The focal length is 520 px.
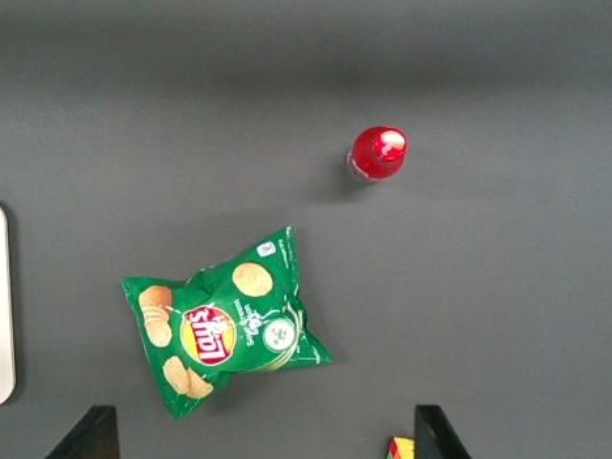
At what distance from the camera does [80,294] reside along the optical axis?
601mm

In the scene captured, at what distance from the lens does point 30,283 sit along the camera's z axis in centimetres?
60.0

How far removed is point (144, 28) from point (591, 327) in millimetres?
609

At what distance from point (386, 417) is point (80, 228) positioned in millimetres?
419

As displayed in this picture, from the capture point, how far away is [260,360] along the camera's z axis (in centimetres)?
52.3

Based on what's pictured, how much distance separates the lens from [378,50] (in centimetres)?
58.5

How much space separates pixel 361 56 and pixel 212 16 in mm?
173

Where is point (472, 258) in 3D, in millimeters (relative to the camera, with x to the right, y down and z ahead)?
(189, 33, 594)

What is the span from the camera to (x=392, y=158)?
1.526ft

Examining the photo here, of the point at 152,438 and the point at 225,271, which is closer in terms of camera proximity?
the point at 225,271

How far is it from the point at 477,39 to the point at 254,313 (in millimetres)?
387

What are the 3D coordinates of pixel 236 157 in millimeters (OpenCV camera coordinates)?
(-80, -82, 593)

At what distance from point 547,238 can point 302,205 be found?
0.28 metres

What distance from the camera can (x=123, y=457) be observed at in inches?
25.10

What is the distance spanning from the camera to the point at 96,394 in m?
0.62

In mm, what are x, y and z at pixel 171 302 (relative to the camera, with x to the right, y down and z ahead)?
(-141, 77, 543)

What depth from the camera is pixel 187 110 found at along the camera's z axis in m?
0.59

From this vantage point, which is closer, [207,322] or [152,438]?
[207,322]

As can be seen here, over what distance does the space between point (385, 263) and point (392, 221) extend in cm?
4.9

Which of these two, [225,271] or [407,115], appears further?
[407,115]

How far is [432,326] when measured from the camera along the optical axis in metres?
0.60
